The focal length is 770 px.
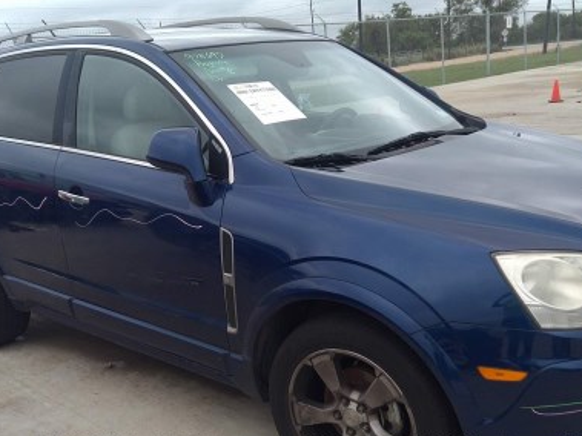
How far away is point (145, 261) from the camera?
333 centimetres

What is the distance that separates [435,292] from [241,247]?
32.4 inches

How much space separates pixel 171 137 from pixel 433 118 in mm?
1448

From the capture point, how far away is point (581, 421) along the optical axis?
2.34m

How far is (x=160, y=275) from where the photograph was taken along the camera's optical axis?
327 cm

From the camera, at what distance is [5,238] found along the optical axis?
4118 mm

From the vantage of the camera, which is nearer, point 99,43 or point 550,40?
point 99,43

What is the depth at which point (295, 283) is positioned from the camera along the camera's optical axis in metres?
2.71

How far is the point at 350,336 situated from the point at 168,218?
38.9 inches

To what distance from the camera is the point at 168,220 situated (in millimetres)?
3174

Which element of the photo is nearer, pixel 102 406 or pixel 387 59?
pixel 102 406

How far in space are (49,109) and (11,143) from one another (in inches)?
13.2

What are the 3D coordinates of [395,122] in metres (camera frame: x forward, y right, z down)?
(3.62, 0.48, -0.44)

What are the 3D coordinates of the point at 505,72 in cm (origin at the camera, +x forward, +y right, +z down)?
(2844, 779, -524)

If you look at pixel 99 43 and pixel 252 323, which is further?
pixel 99 43

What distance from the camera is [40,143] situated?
3893mm

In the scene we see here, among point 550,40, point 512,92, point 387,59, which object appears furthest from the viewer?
point 550,40

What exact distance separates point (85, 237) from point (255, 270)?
1.10 metres

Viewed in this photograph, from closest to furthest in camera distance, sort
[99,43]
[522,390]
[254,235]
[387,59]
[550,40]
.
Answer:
[522,390] < [254,235] < [99,43] < [387,59] < [550,40]

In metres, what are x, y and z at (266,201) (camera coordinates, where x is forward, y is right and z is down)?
(2.89, -0.09, -0.06)

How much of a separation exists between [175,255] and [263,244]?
509 mm

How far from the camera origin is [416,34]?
2878cm

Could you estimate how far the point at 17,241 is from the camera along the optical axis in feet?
13.2
